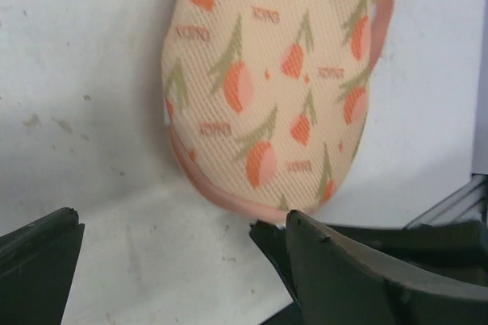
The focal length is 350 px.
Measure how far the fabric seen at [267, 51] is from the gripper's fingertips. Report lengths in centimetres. approx. 11.6 centimetres
